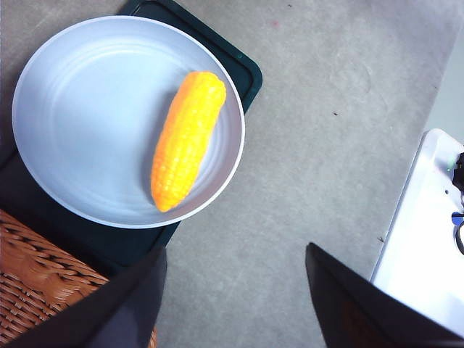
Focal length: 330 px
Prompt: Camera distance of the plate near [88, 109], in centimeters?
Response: 31.8 cm

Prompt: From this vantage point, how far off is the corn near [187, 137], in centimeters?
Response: 29.6 cm

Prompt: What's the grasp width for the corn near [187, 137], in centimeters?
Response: 4.4 cm

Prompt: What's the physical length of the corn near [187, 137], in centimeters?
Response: 13.7 cm

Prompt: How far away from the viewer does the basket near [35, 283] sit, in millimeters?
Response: 257 mm

